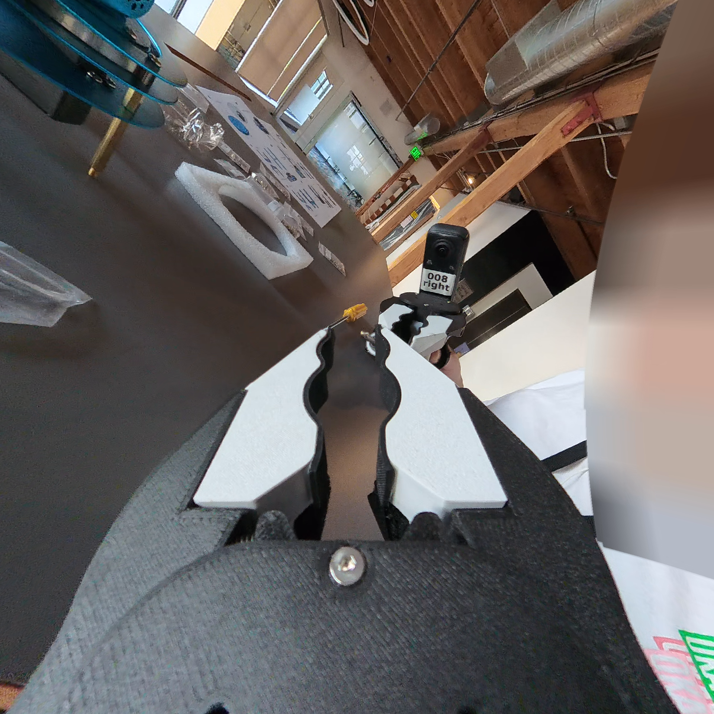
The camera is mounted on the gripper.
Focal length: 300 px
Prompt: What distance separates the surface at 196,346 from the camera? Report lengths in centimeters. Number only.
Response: 16.8

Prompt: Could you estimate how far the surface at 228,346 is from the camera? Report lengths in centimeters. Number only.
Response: 18.7

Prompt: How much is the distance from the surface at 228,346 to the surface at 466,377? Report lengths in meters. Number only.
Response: 3.599

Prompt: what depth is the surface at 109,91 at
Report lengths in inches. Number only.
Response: 6.3

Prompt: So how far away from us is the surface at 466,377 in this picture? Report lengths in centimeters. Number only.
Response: 350.9

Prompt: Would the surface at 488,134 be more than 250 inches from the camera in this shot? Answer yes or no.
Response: No.

